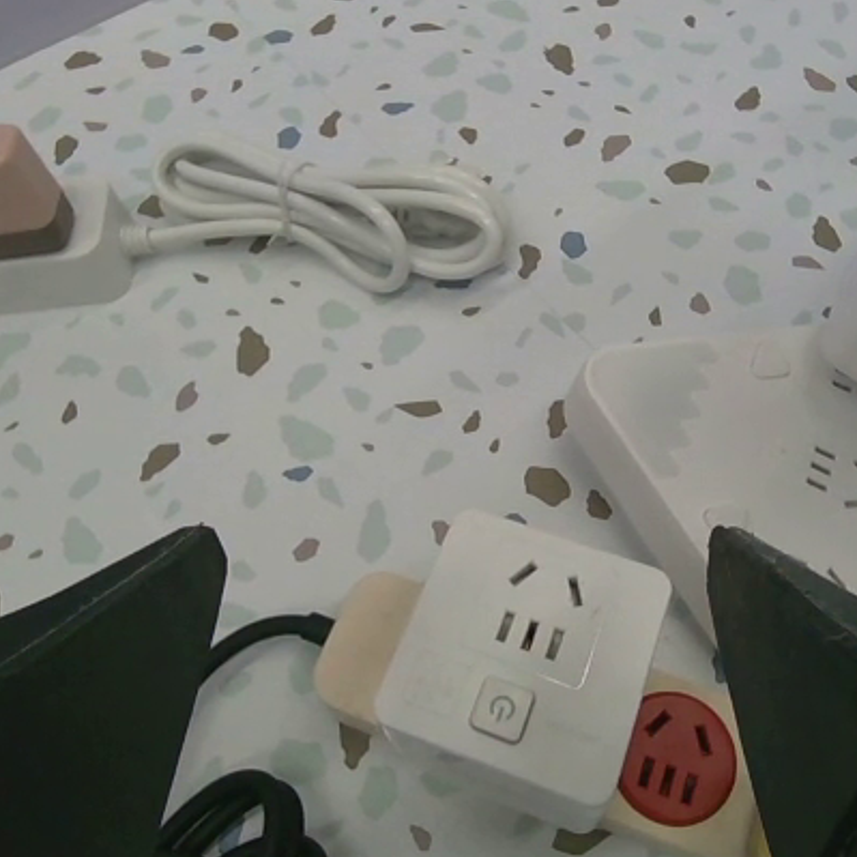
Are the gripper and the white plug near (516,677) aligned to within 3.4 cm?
No
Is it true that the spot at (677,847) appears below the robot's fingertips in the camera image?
Yes
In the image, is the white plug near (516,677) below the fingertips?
Yes
